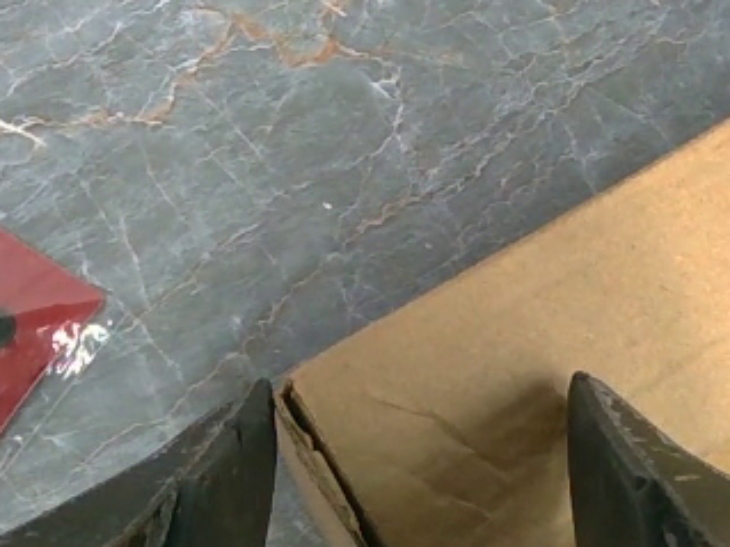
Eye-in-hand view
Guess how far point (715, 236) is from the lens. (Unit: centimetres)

Point (715, 236) sits about 15.7 cm away.

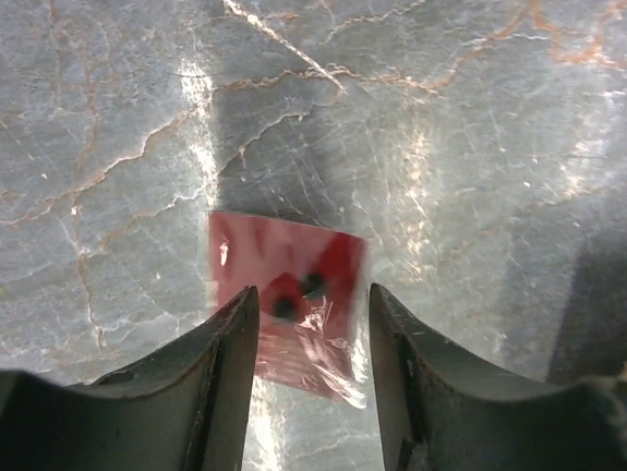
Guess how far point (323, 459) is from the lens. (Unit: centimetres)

Point (323, 459) sits about 21.4 cm away.

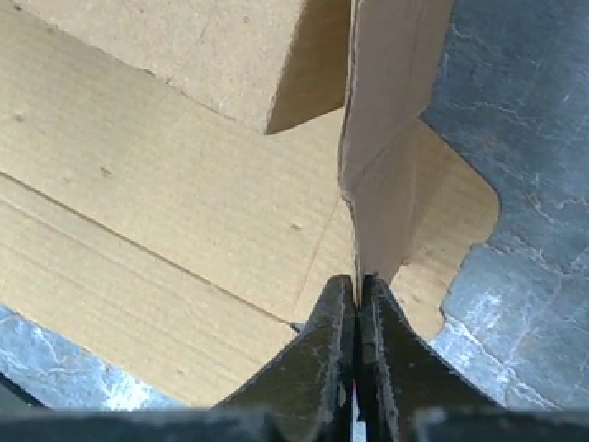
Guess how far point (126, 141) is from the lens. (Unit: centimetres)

Point (126, 141) sits about 23.0 cm away.

